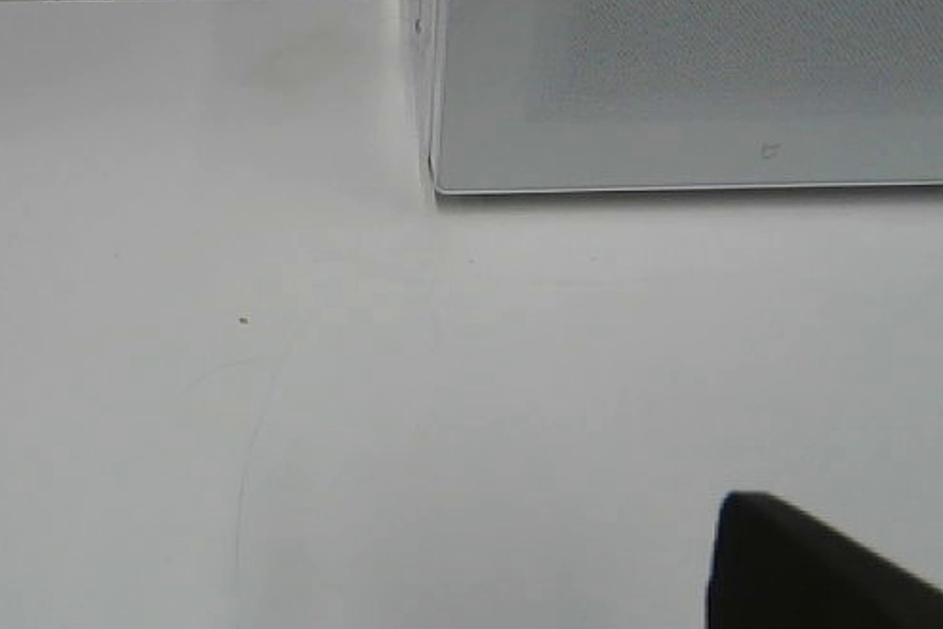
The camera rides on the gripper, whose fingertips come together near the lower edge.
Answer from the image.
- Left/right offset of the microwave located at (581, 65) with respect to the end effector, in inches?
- right by 4.9 in
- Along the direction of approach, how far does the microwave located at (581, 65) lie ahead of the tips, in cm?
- approximately 38.5 cm
